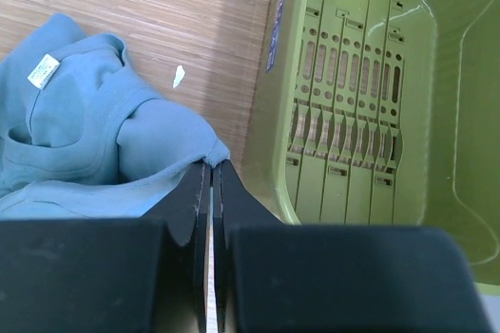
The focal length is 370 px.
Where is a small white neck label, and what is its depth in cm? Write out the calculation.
Position in the image: (48, 65)
Endpoints: (34, 84), (53, 58)
Apparent size = √((53 - 34)² + (84 - 58)²) = 32 px
Actual size ≈ 3.1 cm
Depth = focal length · actual size / apparent size = 370 · 3.1 / 32 = 35.8 cm
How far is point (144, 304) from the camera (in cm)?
3.2
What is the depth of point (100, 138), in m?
0.33
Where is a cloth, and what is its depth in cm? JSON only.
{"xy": [91, 145], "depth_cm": 33.3}
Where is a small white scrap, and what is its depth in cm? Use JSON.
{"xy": [181, 72], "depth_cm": 44.3}
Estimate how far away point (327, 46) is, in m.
0.47
